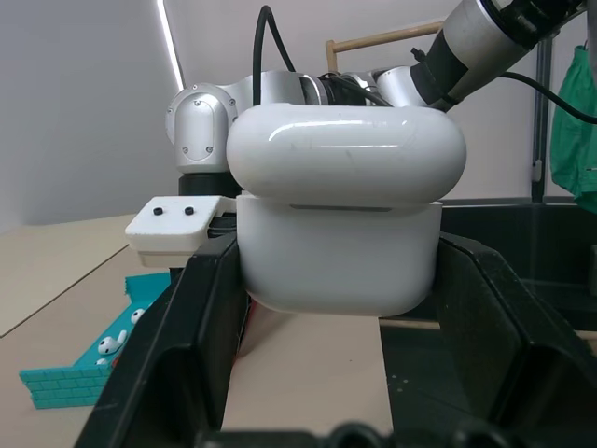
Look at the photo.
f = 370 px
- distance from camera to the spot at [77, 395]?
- 25.0 cm
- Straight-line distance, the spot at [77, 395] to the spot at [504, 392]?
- 28.0 cm
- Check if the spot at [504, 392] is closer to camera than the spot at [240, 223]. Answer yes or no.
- yes
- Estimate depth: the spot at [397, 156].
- 7.0 cm
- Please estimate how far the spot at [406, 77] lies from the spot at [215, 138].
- 19.0 cm
